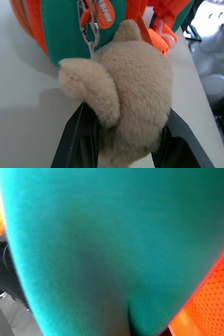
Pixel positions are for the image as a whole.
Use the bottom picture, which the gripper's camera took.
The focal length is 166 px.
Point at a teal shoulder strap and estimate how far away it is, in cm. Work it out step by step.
Pixel: (103, 257)
Edges: (13, 261), (214, 261)
Size in pixels = 214 - 13 = 201 px
True size ≈ 6.8 cm
Depth = focal length · true size / size in pixels = 166 · 6.8 / 201 = 5.6 cm
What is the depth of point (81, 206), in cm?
5.0
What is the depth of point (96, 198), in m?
0.050
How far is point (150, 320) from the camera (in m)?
0.060
